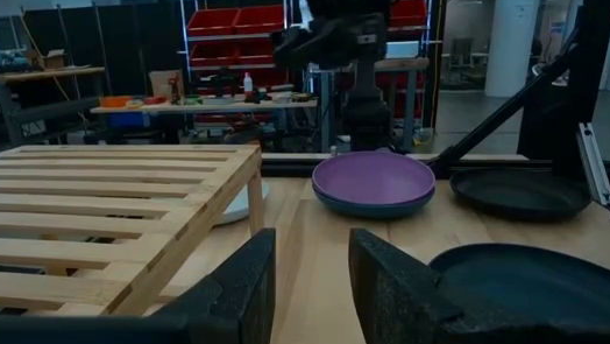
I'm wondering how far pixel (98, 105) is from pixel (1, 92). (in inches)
30.9

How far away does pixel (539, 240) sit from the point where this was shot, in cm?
50.6

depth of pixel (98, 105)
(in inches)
144.6

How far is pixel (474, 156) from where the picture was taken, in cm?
80.7

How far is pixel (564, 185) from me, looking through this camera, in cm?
65.6

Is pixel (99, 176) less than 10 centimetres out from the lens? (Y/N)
N.

